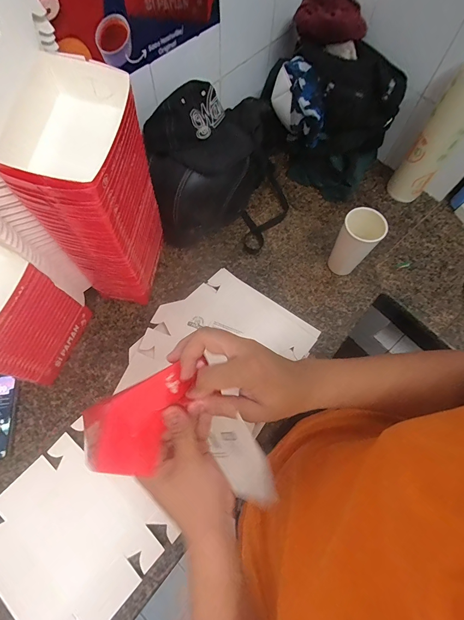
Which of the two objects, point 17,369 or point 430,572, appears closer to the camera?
point 430,572

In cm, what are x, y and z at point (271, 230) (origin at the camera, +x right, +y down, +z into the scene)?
(10.4, -20.7, 81.4)

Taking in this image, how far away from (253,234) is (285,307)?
8.54 inches

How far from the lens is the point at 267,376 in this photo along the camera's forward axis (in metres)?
0.30

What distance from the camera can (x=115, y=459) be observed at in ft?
0.88

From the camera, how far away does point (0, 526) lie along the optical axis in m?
0.55

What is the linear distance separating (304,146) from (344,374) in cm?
65.6

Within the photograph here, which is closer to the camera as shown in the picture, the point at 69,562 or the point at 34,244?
the point at 34,244

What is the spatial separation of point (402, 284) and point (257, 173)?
45.3 centimetres

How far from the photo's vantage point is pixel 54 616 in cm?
50.4

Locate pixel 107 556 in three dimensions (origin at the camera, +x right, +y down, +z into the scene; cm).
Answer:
(-21.6, 42.9, 54.1)

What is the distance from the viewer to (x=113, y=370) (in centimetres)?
67.1

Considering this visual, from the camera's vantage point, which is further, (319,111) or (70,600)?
(319,111)

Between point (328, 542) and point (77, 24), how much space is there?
715 millimetres

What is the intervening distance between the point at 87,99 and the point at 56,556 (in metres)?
0.74

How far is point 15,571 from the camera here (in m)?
0.52

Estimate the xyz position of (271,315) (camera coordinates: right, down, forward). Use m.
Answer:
(0.091, 0.012, 0.721)

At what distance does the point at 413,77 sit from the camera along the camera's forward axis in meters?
0.73

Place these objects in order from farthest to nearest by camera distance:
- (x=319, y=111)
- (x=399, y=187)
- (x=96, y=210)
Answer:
(x=399, y=187) → (x=319, y=111) → (x=96, y=210)

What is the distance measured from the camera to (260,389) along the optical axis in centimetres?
30.1

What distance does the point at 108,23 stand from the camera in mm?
490

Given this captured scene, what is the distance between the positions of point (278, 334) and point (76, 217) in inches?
18.01

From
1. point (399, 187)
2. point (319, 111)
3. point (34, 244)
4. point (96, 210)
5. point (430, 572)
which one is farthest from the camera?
point (399, 187)
